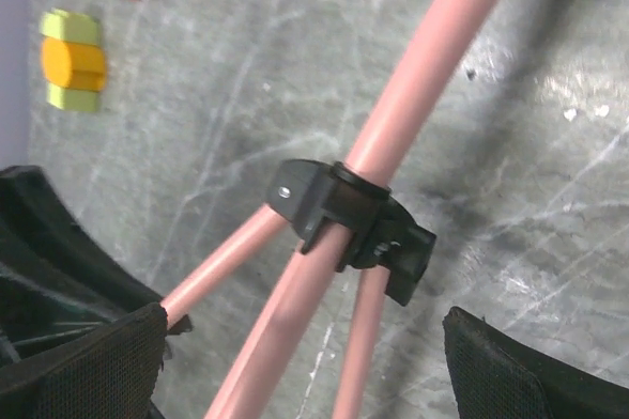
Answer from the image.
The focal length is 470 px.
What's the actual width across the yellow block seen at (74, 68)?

1.5 inches

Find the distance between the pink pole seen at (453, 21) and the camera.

5.9 inches

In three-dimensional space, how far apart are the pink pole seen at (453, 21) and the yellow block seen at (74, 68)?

14.4 inches

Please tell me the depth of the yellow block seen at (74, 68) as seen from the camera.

15.6 inches

